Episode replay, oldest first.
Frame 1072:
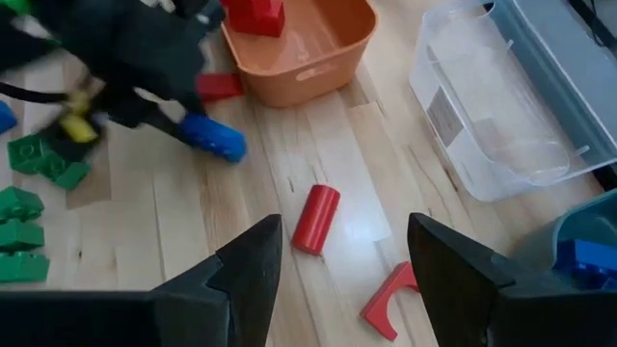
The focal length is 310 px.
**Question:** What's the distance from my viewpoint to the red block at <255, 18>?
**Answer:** approx. 36.2 cm

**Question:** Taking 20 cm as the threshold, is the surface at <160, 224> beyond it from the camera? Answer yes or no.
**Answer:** yes

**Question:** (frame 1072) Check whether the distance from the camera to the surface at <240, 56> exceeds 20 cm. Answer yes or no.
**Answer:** yes

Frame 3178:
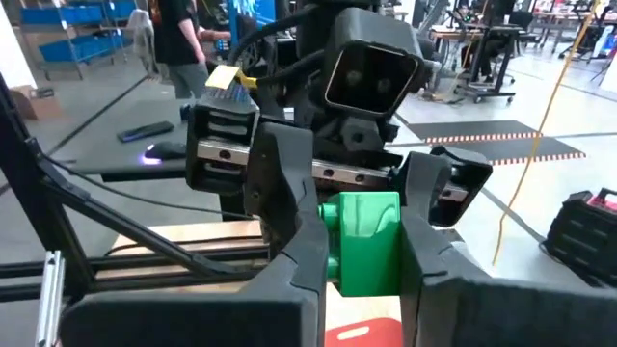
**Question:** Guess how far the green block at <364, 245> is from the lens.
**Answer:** approx. 9.1 cm

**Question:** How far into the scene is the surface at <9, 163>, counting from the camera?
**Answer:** approx. 40.2 cm

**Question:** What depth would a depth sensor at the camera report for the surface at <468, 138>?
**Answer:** approx. 346.9 cm

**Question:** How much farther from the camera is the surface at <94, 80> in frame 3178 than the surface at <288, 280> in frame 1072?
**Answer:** 450.8 cm

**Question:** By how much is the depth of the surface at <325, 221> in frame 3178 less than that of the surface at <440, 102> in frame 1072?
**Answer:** 21.3 cm

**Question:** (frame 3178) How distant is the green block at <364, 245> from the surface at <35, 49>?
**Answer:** approx. 610.7 cm

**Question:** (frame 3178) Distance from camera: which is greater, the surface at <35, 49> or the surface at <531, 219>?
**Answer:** the surface at <35, 49>

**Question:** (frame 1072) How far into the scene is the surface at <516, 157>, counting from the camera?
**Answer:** approx. 33.2 cm

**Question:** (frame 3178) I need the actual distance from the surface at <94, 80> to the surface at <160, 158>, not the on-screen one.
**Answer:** approx. 512.9 cm

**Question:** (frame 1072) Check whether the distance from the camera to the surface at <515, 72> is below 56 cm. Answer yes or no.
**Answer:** yes

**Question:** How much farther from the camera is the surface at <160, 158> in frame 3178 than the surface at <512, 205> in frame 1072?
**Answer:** 54.7 cm

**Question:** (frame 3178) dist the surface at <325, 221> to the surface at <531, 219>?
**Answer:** approx. 265.2 cm

